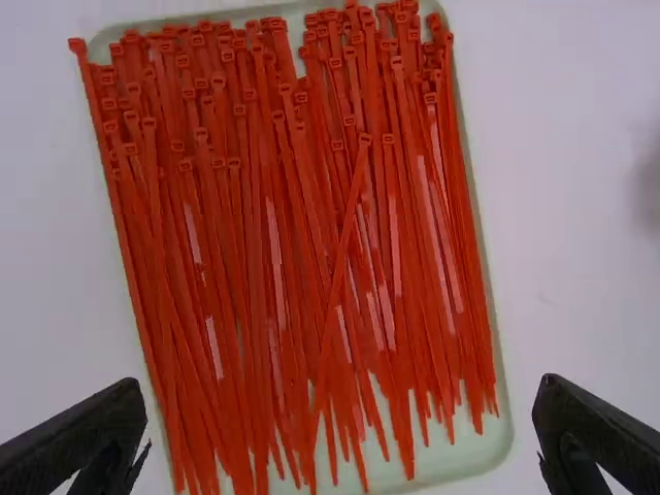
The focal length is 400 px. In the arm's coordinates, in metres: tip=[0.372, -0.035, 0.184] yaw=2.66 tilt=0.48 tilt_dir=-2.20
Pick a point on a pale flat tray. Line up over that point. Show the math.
Pale flat tray: pixel (485, 449)
Where the gripper would land: (318, 302)
Gap right in the image ≈ 0.134 m
Gap up in the image ≈ -0.123 m
Image right, in the arm's axes = (cos(yaw), sin(yaw)) = (cos(2.66), sin(2.66)) = (-0.886, 0.463)
Image up, in the arm's axes = (-sin(yaw), cos(yaw)) = (-0.463, -0.886)
Move = gap right × image right + gap up × image up = 0.134 × (-0.886, 0.463) + (-0.123) × (-0.463, -0.886) = (-0.062, 0.171) m
New position = tip + move = (0.372, -0.035) + (-0.062, 0.171) = (0.310, 0.136) m
Distance to move = √((-0.062)² + 0.171²) = 0.182 m
Lined up before the move (within 0.02 m)? 0.182 ≥ 0.02, so no
